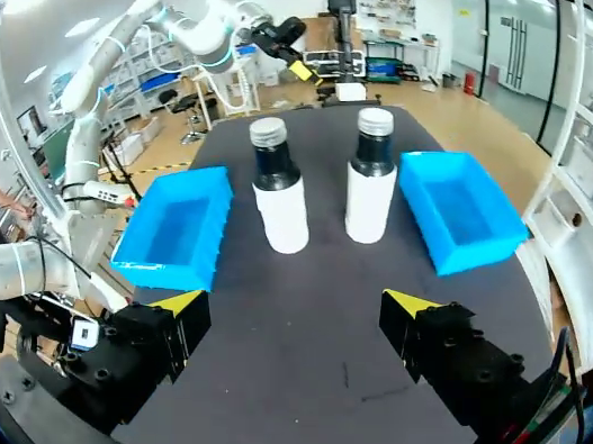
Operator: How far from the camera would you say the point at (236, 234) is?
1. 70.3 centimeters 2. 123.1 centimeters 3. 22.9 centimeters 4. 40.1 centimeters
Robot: 4. 40.1 centimeters
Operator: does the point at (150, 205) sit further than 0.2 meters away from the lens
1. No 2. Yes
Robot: 2. Yes
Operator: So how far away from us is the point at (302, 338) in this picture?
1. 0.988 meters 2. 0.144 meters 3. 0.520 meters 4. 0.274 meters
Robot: 4. 0.274 meters
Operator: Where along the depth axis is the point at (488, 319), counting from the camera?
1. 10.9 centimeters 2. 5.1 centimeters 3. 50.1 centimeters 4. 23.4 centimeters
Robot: 4. 23.4 centimeters
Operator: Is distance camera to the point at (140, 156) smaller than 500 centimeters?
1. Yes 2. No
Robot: 1. Yes
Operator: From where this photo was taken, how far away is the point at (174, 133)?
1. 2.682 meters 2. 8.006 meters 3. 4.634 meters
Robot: 1. 2.682 meters
